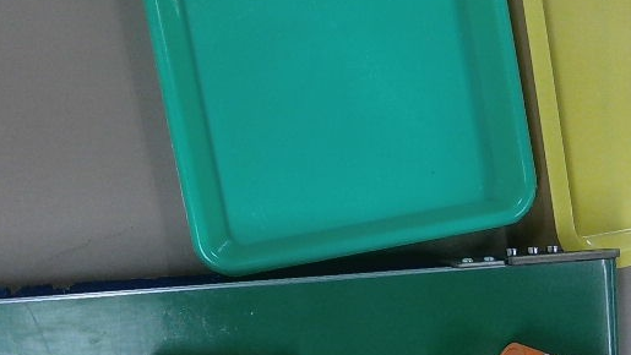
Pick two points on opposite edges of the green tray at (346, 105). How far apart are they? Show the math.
True span ≈ 24.9 cm
Edges: (168, 122), (514, 60)
Apparent span = sqrt((514 - 168)^2 + (122 - 60)^2) = 352 px
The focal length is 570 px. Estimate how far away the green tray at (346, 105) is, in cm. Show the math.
Distance from the camera = focal length * true span / apparent span = 570 * 24.9 / 352 = 40.3 cm
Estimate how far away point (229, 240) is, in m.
0.416
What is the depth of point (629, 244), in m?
0.429
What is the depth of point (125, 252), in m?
0.418
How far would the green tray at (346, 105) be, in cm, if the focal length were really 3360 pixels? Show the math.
Distance from the camera = focal length * true span / apparent span = 3360 * 24.9 / 352 = 237.7 cm
